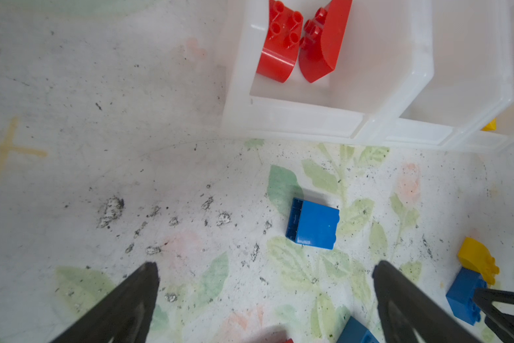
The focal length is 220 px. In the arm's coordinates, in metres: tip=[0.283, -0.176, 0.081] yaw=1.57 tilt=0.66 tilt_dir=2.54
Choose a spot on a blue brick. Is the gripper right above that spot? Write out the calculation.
Blue brick: at (312, 224)
Spot straight below the gripper: (228, 231)
Gap right in the image ≈ 0.063 m
Gap up in the image ≈ 0.001 m
Image right, in the arm's axes = (cos(yaw), sin(yaw)) = (cos(1.57), sin(1.57)) = (0.001, 1.000)
Image up, in the arm's axes = (-sin(yaw), cos(yaw)) = (-1.000, 0.001)
Move = gap right × image right + gap up × image up = 0.063 × (0.001, 1.000) + 0.001 × (-1.000, 0.001) = (-0.001, 0.063) m
New position = tip + move = (0.283, -0.176) + (-0.001, 0.063) = (0.282, -0.113) m
Length of the move = √((-0.001)² + 0.063²) = 0.063 m
Lined up (within 0.02 m)? 0.063 ≥ 0.02, so no
